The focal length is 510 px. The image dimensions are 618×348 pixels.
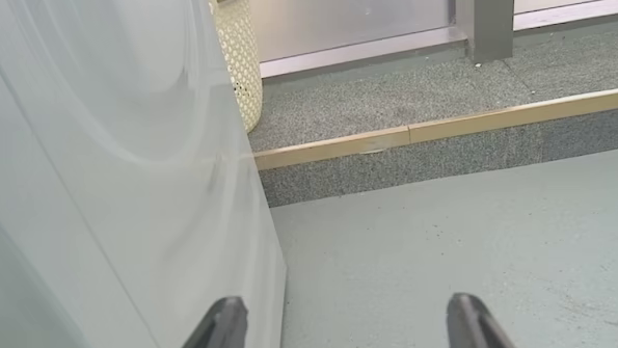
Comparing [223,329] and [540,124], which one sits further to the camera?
[540,124]

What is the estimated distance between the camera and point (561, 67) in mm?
1019

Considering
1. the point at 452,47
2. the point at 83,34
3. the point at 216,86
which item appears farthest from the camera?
the point at 452,47

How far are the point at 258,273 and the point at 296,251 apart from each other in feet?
0.82

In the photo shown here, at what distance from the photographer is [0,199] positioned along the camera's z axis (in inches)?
8.84

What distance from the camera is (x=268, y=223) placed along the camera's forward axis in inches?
29.42

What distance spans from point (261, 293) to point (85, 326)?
1.256ft

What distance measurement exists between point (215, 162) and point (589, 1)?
40.27 inches

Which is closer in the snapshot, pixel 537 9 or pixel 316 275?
pixel 316 275

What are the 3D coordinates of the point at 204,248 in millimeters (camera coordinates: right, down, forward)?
(-94, 68, 462)

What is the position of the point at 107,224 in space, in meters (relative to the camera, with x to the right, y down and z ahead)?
(-0.117, 0.031, 0.306)

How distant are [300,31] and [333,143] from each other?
1.192ft

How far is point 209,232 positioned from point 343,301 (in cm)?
33.5

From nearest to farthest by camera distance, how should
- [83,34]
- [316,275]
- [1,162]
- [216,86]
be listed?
[1,162]
[83,34]
[216,86]
[316,275]

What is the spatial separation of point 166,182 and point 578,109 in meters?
0.79

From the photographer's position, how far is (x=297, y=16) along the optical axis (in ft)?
3.87

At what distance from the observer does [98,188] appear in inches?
11.98

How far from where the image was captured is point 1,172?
0.23 metres

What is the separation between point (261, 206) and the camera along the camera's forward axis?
2.364ft

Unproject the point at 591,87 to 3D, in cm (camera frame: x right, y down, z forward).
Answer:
(51.7, -15.8, 92.1)

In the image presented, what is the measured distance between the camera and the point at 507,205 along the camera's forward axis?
877 mm

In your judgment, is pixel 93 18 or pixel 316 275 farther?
pixel 316 275

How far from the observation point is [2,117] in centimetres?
23.7
